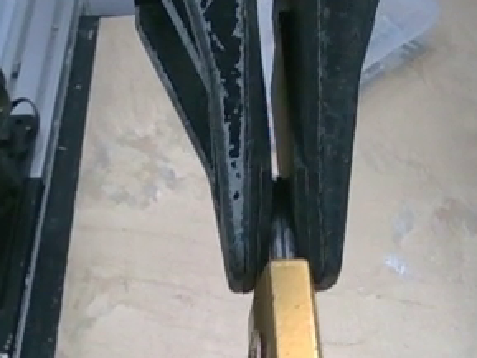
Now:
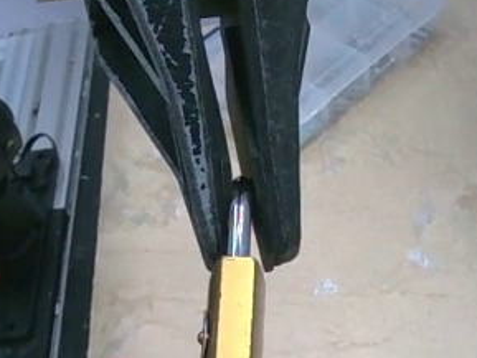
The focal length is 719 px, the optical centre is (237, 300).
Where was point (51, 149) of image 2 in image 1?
[33, 116]
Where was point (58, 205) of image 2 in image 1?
[35, 174]
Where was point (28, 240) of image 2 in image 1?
[3, 206]
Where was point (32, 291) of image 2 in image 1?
[3, 259]
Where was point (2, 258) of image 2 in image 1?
out of view
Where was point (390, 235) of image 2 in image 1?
[369, 239]
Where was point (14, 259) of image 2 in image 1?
out of view
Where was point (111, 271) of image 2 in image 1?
[87, 247]
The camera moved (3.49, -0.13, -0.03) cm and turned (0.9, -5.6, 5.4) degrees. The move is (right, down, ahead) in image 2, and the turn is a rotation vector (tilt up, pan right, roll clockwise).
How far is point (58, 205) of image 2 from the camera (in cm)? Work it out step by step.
Match in image 1: (35, 174)
Lens distortion: small
With the camera's turn undone = (35, 174) rotated by (-0.9, 5.6, -5.4) degrees = (99, 204)
Shift in x = 99 - 58 = 41 px
Pixels from centre = 99 - 237 = -138 px
Depth = (focal length × move right - pixels from centre × move ahead) / shift = (719 × 3.49 - (-138) × (-0.03)) / 41 = (2509.31 - 4.14) / 41 = 2505.17 / 41 = 61.1 cm
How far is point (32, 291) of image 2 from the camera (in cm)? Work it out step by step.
Match in image 1: (3, 259)
Lens distortion: small
With the camera's turn undone = (3, 259) rotated by (-0.9, 5.6, -5.4) degrees = (76, 290)
Shift in x = 76 - 32 = 44 px
Pixels from centre = 76 - 237 = -161 px
Depth = (focal length × move right - pixels from centre × move ahead) / shift = (719 × 3.49 - (-161) × (-0.03)) / 44 = (2509.31 - 4.83) / 44 = 2504.48 / 44 = 56.9 cm
